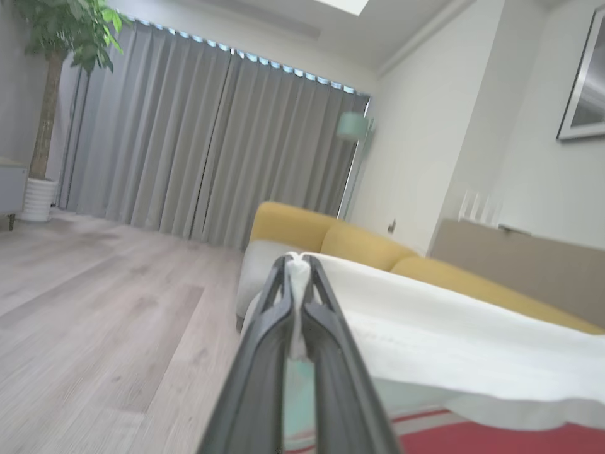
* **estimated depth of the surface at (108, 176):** 10.2 ft
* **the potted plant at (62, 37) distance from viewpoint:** 7.4 ft
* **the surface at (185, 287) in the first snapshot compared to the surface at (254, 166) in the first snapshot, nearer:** The surface at (185, 287) in the first snapshot
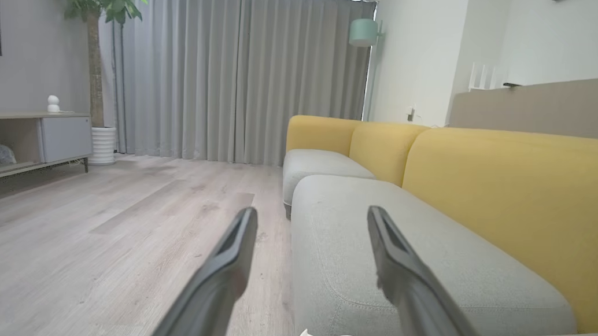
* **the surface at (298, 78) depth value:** 11.4 ft
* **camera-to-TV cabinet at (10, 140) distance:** 6.3 ft
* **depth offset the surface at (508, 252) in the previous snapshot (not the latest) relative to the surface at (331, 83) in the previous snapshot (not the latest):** -7.1 ft
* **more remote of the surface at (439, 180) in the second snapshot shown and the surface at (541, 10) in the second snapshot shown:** The surface at (541, 10) in the second snapshot shown
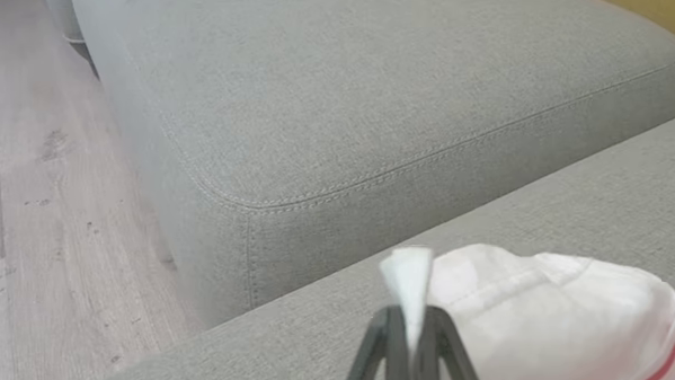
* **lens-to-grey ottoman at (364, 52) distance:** 1.8 ft
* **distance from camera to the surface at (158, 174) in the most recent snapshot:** 1.8 ft
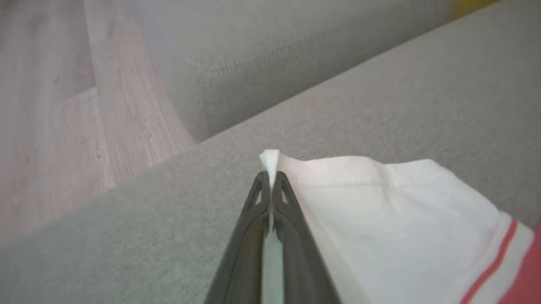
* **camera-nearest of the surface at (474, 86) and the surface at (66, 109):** The surface at (474, 86)
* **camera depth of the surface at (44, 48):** 2.9 ft
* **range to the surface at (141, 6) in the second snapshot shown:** 10.6 ft
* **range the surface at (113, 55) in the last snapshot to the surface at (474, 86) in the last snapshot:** 3.6 ft
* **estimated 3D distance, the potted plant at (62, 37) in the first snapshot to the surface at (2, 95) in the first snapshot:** 2.0 ft
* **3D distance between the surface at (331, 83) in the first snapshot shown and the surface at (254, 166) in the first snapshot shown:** 4.0 ft
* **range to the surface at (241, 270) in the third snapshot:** 1.4 ft
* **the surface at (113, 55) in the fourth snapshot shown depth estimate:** 2.7 ft
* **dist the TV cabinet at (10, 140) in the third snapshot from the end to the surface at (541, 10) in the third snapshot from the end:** 10.9 ft
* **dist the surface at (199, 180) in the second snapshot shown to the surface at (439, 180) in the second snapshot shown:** 6.6 ft
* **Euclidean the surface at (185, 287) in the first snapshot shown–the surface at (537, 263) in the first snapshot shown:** 6.2 ft
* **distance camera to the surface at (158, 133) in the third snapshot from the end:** 11.3 ft
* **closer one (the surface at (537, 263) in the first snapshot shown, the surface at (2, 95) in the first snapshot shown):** The surface at (537, 263) in the first snapshot shown
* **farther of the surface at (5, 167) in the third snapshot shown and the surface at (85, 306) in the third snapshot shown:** The surface at (5, 167) in the third snapshot shown
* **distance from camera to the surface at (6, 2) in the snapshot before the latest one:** 7.6 ft
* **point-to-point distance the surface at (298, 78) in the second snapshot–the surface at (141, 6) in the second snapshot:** 6.1 ft
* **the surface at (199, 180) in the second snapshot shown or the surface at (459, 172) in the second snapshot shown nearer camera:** The surface at (459, 172) in the second snapshot shown
